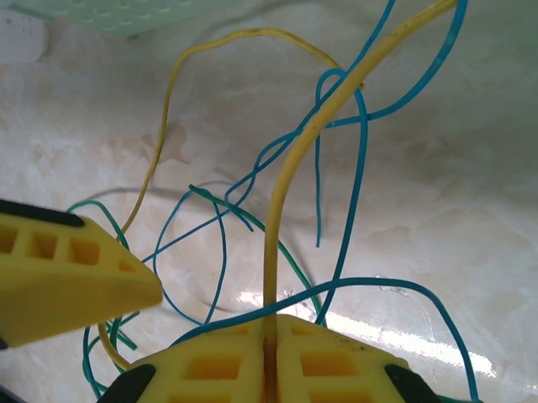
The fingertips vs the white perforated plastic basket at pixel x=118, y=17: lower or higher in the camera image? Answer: In the camera image, the fingertips appear lower than the white perforated plastic basket at pixel x=118, y=17.
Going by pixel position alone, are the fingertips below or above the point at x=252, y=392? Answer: The fingertips appear above the point at x=252, y=392 in the frame.
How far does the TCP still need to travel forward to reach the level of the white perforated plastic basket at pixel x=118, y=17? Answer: The forward offset of the white perforated plastic basket at pixel x=118, y=17 from the gripper's fingertips along the approach axis is 14.7 centimeters.
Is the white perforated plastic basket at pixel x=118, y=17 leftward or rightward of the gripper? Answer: To grasp the white perforated plastic basket at pixel x=118, y=17, the jaws have to slide left.
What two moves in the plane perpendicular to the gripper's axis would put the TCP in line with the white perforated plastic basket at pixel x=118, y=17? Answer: In the end effector's frame, pointing the fingers straight at the white perforated plastic basket at pixel x=118, y=17 calls for a shift of 8.6 centimeters left and 8.8 centimeters up.
